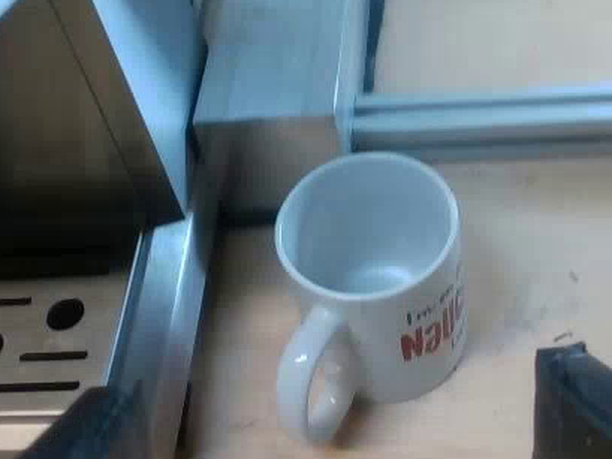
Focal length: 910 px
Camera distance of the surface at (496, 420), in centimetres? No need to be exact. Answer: ~43 centimetres
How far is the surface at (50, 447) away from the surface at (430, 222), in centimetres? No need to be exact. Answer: ~33 centimetres
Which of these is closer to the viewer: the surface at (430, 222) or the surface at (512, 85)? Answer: the surface at (430, 222)
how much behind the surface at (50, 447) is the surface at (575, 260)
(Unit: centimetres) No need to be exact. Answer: ~38 centimetres
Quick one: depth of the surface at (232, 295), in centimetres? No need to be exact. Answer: ~50 centimetres
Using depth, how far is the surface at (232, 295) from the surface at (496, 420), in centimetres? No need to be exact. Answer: ~16 centimetres
